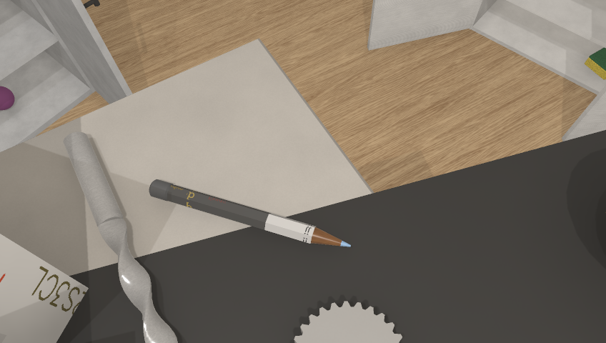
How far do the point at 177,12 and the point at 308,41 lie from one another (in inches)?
17.64

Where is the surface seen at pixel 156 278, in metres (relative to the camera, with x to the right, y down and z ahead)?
(-0.067, 0.049, 0.213)

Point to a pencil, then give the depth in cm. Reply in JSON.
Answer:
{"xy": [242, 214], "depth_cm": 21.8}

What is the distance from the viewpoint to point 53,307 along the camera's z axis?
0.190 meters

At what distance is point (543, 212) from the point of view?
0.223m

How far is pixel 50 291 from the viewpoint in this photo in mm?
185

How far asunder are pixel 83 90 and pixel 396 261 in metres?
1.348

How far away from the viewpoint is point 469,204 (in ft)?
0.742

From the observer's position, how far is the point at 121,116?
258 millimetres

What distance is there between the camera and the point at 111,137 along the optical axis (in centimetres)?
25.2

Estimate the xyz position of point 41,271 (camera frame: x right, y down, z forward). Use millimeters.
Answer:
(-99, 38, 177)

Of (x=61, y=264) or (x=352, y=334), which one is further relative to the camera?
(x=61, y=264)

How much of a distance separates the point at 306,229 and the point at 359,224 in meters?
0.027

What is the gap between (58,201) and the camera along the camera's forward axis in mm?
233

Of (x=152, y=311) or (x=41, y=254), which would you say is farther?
(x=41, y=254)

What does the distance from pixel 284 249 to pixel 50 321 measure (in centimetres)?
10.2

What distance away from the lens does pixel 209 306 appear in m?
0.206

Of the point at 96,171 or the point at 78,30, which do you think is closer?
the point at 96,171
